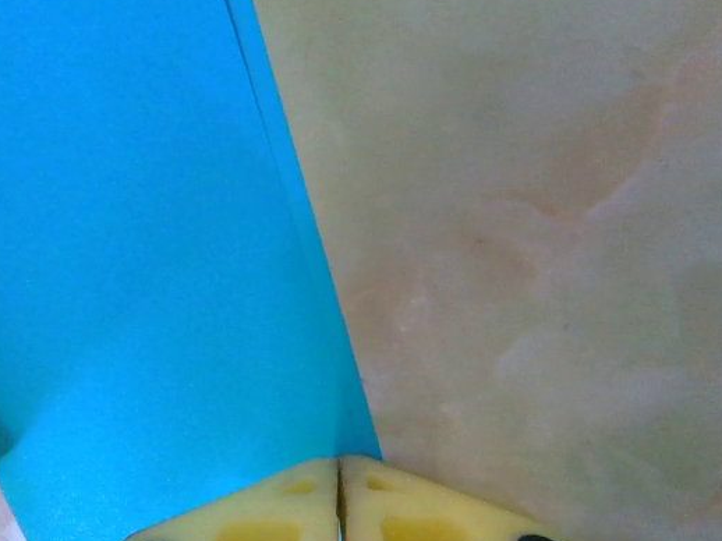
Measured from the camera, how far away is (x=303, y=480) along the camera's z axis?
0.081 meters

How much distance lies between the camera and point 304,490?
79 mm

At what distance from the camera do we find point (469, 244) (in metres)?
0.066

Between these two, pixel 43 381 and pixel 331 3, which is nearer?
pixel 331 3

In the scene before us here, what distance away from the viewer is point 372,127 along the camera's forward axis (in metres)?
0.068

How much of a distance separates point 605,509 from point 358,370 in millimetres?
37

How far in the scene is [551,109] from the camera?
0.055 metres

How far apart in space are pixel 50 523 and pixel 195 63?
3.68 inches

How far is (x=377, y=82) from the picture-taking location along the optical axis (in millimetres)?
66

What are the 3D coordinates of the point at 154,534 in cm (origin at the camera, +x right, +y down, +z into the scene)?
(-2.6, 3.3, 6.5)

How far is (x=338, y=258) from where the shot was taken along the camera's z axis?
0.079 m

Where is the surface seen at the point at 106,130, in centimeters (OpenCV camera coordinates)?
(-4.0, -2.2, 8.2)

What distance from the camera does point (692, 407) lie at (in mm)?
57

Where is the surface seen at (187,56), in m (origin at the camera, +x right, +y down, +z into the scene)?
(-0.025, -0.031, 0.076)

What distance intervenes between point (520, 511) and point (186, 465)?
0.189ft

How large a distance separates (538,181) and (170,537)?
6.0 cm

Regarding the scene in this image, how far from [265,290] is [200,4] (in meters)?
0.042

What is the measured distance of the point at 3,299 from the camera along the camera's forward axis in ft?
0.304

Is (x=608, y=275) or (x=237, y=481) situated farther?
(x=237, y=481)

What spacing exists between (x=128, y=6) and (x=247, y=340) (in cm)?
5.3

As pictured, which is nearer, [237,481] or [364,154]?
[364,154]
